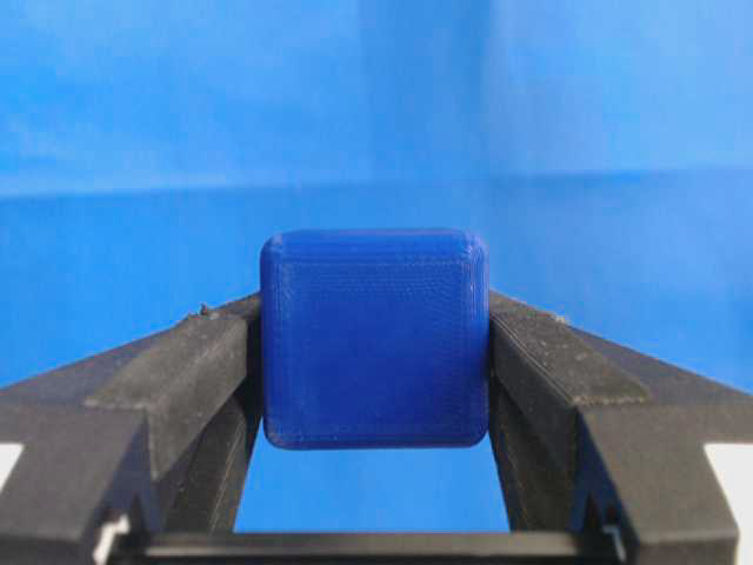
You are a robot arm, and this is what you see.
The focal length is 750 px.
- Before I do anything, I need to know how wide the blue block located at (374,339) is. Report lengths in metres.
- 0.042 m
